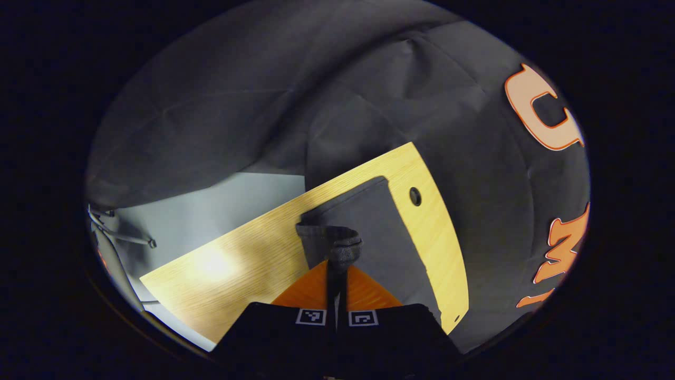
Operator: Which is at less depth: the point at (379, 184) or the wooden table located at (248, 264)? Answer in JSON.
Robot: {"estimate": "wooden table located at (248, 264)"}
Operator: What's the depth to the point at (412, 293) (centimetres)? Answer in JSON.
Robot: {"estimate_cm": 31.5}
Operator: The point at (295, 189) or the point at (334, 131), farther from camera? Answer in JSON.
Robot: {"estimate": "point at (295, 189)"}
Operator: The point at (295, 189) from the point at (342, 119), distance (centimetres)? Answer in JSON.
Robot: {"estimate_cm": 66.8}
Operator: Is it the point at (219, 229) or the point at (342, 119) that's farther from the camera? Answer in JSON.
Robot: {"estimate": "point at (219, 229)"}
Operator: How far into the scene is the point at (391, 214), counting from the camera (centimetres)? Answer in JSON.
Robot: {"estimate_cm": 35.6}
Operator: Distance of the point at (412, 293) relative to the wooden table located at (248, 264) (centimetres)? Answer in JSON.
Robot: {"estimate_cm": 36.8}
